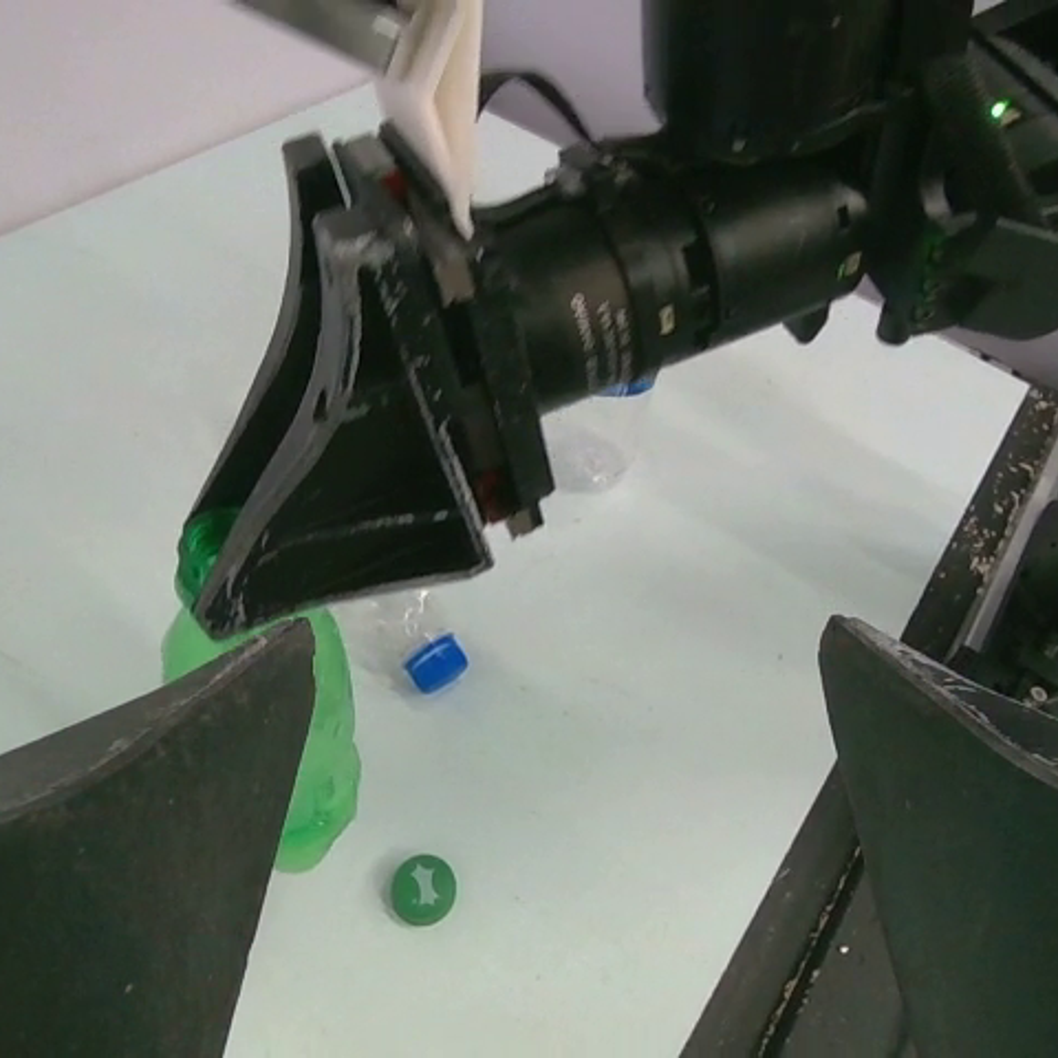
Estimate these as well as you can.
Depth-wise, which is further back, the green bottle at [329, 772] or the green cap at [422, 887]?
The green cap
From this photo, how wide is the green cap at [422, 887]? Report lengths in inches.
About 1.2 inches
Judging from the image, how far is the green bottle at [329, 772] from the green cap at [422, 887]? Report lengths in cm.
About 12.8 centimeters
